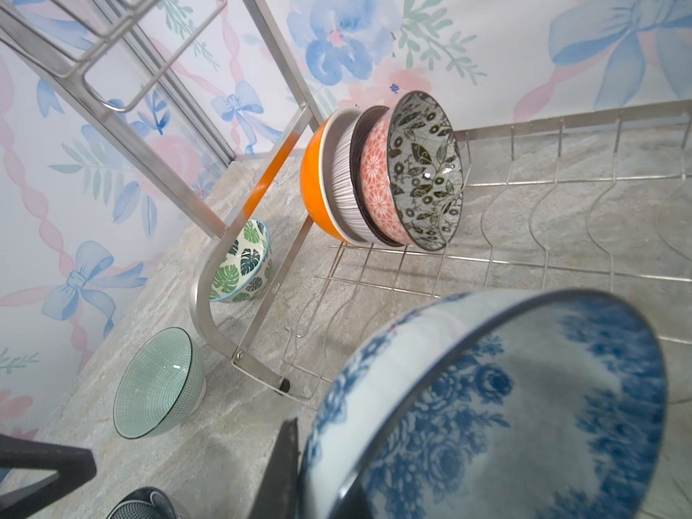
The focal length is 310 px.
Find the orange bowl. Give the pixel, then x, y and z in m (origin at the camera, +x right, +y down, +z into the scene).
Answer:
(314, 179), at (-0.028, -0.061, 0.251)

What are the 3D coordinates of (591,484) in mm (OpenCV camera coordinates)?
(89, 77, 123)

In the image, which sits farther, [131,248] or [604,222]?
[131,248]

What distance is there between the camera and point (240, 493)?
0.891ft

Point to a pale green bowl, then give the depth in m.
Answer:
(158, 383), 0.356 m

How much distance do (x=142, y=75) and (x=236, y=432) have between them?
63.8cm

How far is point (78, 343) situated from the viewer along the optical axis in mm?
526

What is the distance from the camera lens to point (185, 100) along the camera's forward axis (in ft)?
2.016

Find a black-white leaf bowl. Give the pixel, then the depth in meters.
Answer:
(423,170), 0.308 meters

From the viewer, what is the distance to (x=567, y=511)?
0.401 ft

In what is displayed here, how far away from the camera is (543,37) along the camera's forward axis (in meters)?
0.336

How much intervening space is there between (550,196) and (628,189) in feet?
0.173

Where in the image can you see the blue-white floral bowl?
(514, 416)

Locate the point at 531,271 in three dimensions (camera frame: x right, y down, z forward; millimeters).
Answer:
(158, 10, 287)

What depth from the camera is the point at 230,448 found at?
29.9cm

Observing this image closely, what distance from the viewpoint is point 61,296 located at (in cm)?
49.7

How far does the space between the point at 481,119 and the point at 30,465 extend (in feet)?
1.662

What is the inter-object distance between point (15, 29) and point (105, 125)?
0.048 metres

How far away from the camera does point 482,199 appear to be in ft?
1.141

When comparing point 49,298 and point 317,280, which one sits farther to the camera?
point 49,298
